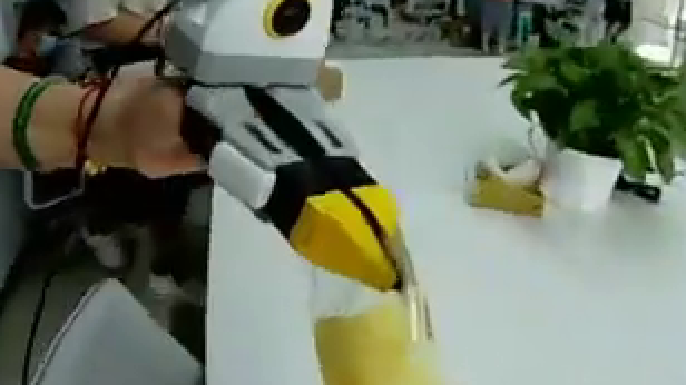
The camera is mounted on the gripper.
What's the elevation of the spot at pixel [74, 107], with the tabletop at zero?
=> 349 millimetres
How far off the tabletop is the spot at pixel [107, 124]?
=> 339 millimetres
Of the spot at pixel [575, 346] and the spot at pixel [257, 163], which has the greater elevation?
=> the spot at pixel [257, 163]
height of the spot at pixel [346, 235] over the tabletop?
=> 318 millimetres
